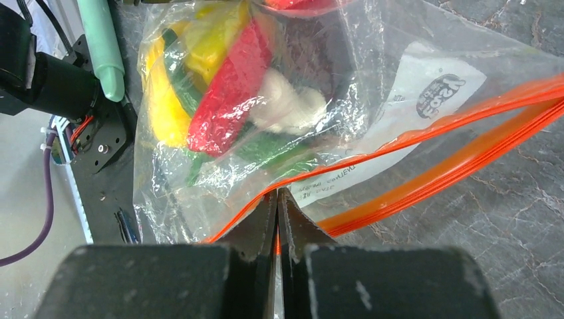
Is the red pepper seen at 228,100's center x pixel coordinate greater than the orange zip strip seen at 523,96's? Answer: no
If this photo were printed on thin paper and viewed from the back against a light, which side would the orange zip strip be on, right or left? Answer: left
